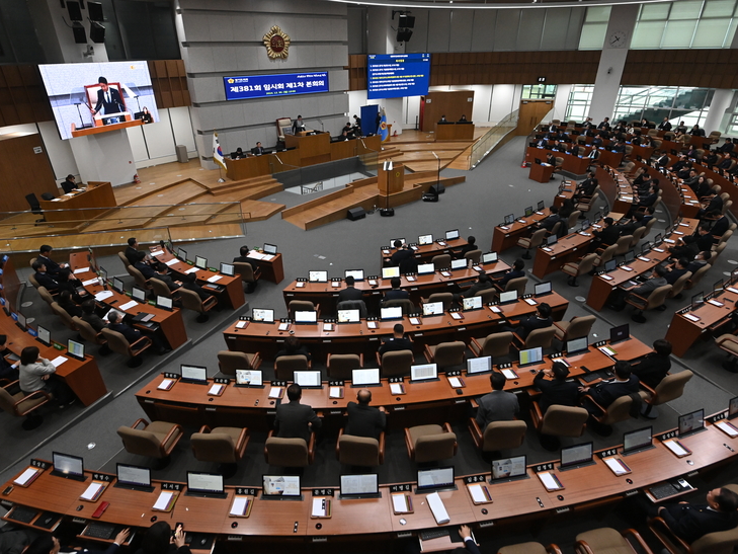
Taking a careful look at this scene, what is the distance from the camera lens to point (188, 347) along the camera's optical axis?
26.1 feet

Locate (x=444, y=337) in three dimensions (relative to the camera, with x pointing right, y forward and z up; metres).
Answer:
(1.32, 7.46, -1.06)

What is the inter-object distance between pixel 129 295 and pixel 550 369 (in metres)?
7.66

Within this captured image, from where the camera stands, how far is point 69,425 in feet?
20.2

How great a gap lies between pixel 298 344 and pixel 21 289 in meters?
7.98

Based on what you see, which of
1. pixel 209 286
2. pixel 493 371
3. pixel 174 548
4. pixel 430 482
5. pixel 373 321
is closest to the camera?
pixel 174 548

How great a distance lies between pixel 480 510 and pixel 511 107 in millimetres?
26538

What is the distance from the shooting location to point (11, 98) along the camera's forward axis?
12.5 meters

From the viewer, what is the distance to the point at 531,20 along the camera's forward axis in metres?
23.7

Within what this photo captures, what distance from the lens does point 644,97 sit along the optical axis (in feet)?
74.4

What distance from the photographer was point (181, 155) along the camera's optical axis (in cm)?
1787

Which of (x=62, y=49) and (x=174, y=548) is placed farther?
(x=62, y=49)

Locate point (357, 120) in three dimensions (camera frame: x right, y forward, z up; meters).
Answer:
(-0.53, 19.59, 7.22)

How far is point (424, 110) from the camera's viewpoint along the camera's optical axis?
2449cm

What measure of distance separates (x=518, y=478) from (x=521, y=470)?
90 millimetres

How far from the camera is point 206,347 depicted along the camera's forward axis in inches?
315

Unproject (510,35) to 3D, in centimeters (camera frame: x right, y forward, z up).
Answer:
(798, 2429, 1359)

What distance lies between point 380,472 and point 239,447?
1821 millimetres

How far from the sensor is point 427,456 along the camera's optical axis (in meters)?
5.13

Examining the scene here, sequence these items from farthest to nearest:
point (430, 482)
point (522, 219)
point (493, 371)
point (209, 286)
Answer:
point (522, 219) → point (209, 286) → point (493, 371) → point (430, 482)

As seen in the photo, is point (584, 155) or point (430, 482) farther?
point (584, 155)

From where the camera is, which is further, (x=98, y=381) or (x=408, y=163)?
(x=408, y=163)

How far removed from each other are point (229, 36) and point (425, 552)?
17386 millimetres
